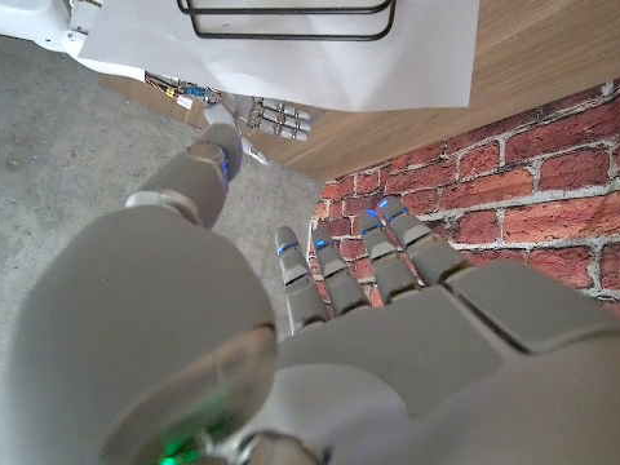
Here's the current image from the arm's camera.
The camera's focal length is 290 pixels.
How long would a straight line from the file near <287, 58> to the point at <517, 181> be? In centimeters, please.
49.6 centimeters
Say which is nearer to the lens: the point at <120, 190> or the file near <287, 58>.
the file near <287, 58>
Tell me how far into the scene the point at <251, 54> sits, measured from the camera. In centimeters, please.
21.1 centimeters
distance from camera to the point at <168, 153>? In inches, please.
32.7 inches
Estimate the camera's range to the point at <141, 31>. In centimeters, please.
22.3 centimeters
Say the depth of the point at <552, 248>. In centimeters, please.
44.7 centimeters
